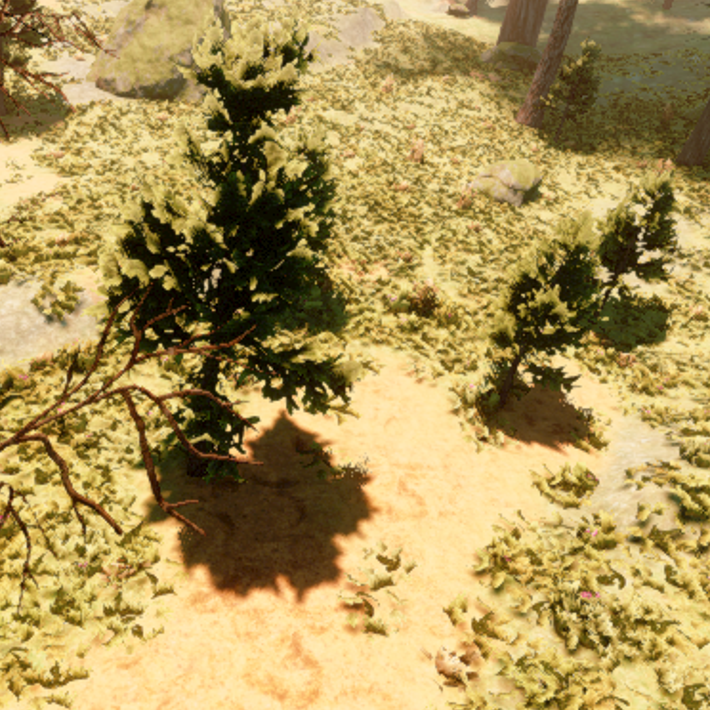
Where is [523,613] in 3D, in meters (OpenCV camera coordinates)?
(2.01, 3.11, 7.78)

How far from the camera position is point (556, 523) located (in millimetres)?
9274

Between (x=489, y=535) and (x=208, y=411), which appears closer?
(x=208, y=411)

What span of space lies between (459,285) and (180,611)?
981cm

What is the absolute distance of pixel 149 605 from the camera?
720 centimetres

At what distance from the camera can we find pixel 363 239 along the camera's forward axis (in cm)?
1547

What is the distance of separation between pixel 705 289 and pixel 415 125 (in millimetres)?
12363

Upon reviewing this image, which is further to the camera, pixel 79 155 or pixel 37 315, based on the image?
pixel 79 155

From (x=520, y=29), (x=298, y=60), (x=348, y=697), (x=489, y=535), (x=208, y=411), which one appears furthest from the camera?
(x=520, y=29)

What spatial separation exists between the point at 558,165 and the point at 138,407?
17.1 m

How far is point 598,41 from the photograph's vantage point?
35.0 metres

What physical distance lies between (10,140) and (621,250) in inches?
745

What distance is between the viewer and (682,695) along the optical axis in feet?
21.9

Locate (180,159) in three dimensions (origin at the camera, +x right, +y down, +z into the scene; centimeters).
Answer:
(-209, -234, 699)

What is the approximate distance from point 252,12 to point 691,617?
29.4 m

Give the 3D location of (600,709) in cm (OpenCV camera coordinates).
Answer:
(239, 347, 644)

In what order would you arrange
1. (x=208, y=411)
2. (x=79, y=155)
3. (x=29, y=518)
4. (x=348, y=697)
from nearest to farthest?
(x=348, y=697), (x=208, y=411), (x=29, y=518), (x=79, y=155)

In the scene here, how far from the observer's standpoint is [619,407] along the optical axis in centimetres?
1203

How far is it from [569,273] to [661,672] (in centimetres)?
601

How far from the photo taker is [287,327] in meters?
12.3

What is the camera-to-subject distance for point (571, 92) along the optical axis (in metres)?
22.5

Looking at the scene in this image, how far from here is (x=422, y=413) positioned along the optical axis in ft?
36.2

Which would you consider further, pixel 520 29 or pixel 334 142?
pixel 520 29
